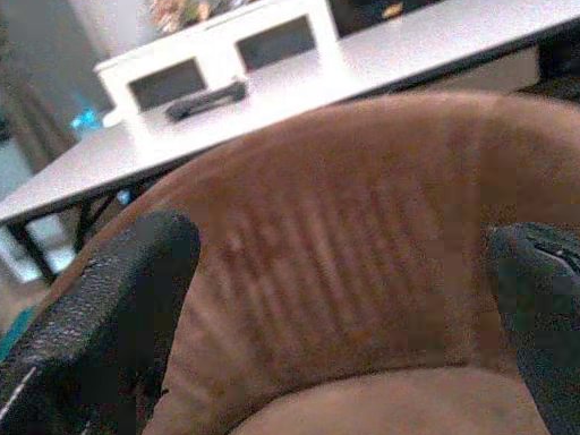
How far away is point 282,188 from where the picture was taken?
65.5 cm

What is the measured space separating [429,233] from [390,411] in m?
0.240

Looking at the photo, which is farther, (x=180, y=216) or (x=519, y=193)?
(x=519, y=193)

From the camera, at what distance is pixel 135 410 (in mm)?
72

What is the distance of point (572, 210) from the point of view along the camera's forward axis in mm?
466

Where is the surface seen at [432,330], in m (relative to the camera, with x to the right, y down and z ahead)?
(0.193, 0.153, 0.628)

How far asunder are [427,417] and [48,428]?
60.5 cm

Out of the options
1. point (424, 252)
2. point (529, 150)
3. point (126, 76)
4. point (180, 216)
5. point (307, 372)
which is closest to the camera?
point (180, 216)

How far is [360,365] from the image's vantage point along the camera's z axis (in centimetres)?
68.2

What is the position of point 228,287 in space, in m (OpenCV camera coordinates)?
(-0.087, 0.098, 0.662)

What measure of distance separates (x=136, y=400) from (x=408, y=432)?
580mm

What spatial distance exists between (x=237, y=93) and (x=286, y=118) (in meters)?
0.308

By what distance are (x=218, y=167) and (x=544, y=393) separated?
2.113 ft

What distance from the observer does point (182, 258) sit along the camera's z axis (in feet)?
0.298

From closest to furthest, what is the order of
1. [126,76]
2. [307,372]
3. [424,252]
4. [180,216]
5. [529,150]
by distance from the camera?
[180,216]
[529,150]
[424,252]
[307,372]
[126,76]

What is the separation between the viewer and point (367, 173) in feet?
2.025

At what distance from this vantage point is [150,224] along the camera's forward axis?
8.7cm

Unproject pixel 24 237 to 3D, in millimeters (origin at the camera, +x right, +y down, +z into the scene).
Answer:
(-521, 38, 922)

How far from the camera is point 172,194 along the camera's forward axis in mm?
696

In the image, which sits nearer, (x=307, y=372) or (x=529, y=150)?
(x=529, y=150)

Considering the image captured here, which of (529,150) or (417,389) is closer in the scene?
(529,150)

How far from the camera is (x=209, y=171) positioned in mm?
698

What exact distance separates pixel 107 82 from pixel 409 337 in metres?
1.181
